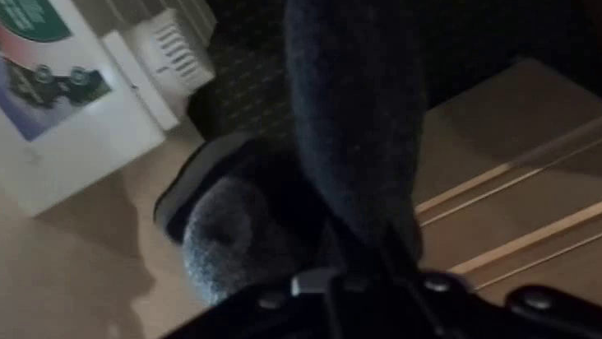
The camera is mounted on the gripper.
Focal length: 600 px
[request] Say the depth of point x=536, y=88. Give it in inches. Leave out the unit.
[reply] 35.7
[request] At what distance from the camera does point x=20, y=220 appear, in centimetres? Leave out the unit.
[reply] 41.7
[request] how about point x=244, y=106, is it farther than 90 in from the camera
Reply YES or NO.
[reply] NO
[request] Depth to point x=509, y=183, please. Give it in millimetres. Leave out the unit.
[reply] 732
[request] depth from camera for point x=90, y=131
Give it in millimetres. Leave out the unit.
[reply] 411
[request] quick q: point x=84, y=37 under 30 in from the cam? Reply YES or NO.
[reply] YES
